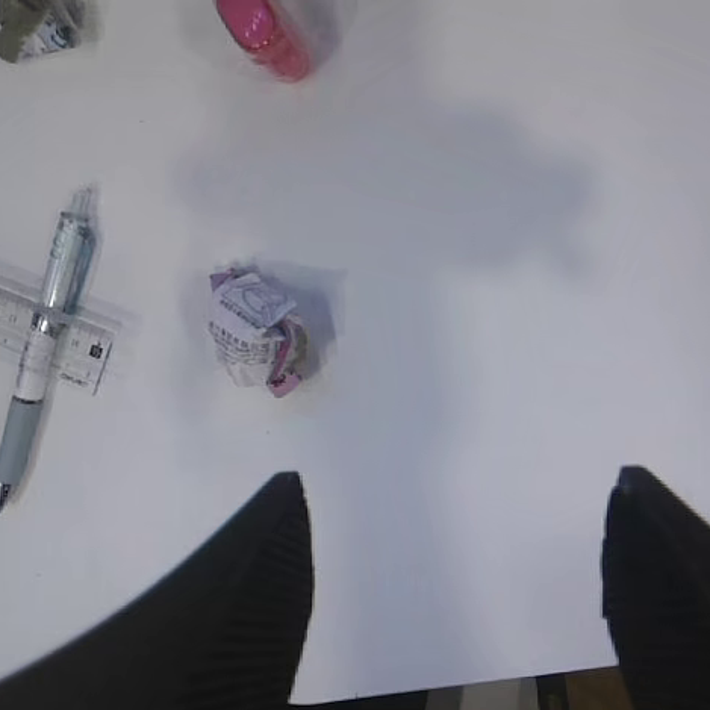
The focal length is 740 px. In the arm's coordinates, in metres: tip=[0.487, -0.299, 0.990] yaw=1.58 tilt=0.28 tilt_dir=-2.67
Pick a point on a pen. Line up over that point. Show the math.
Pen: at (73, 242)
Spot straight below the gripper: (502, 313)
Offset right in the image ≈ -0.185 m
Offset up in the image ≈ 0.029 m
Image right, in the arm's axes = (cos(yaw), sin(yaw)) = (cos(1.58), sin(1.58)) = (-0.009, 1.000)
Image up, in the arm's axes = (-sin(yaw), cos(yaw)) = (-1.000, -0.009)
Move = offset right · image right + offset up · image up = -0.185 · (-0.009, 1.000) + 0.029 · (-1.000, -0.009) = (-0.027, -0.185) m
Target = tip + move = (0.487, -0.299) + (-0.027, -0.185) = (0.460, -0.484) m
Distance to move = √((-0.027)² + (-0.185)²) = 0.187 m
Lined up to begin with (within 0.02 m)? 0.187 ≥ 0.02, so no
